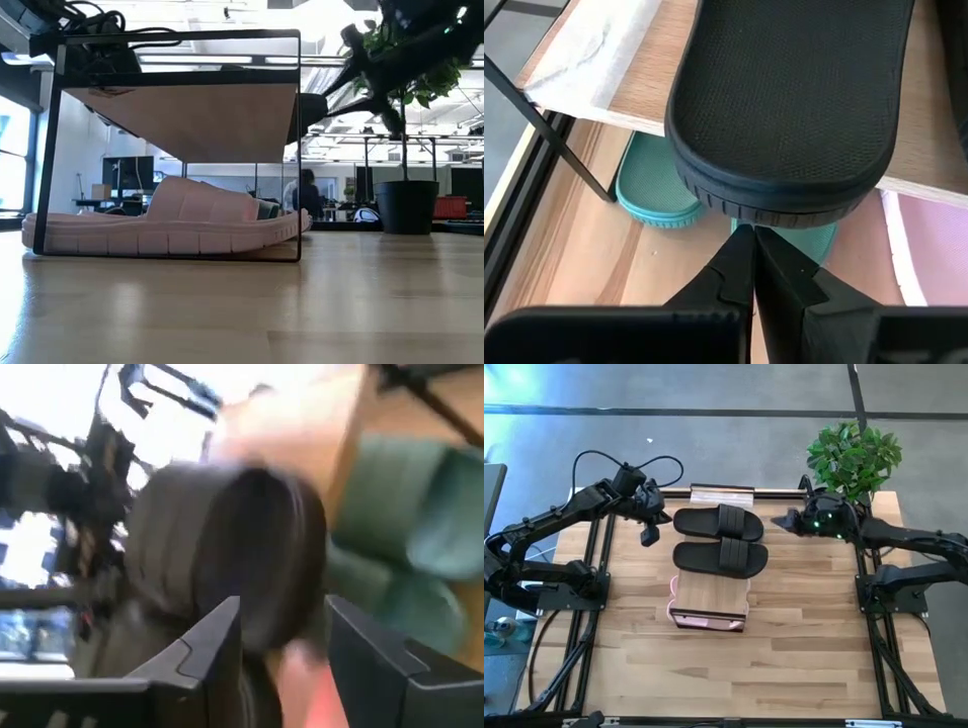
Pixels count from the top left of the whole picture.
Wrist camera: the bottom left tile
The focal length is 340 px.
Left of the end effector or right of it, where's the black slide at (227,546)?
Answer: left
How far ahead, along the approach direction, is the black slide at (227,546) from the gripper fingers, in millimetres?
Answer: 91 mm
